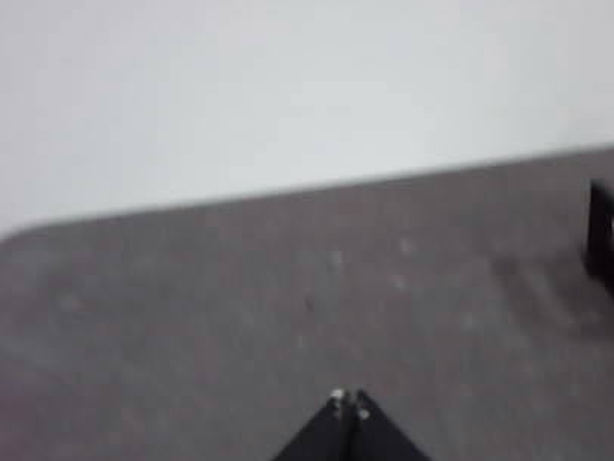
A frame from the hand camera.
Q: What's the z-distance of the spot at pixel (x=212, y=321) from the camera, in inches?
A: 22.3 in
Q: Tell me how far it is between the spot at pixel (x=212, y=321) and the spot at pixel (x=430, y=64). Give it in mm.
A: 400 mm
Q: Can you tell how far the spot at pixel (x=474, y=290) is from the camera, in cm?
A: 54.9 cm
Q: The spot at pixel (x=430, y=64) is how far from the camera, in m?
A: 0.779 m
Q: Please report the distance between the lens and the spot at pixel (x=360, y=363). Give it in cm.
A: 48.1 cm
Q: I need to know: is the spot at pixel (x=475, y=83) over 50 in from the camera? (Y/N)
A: N
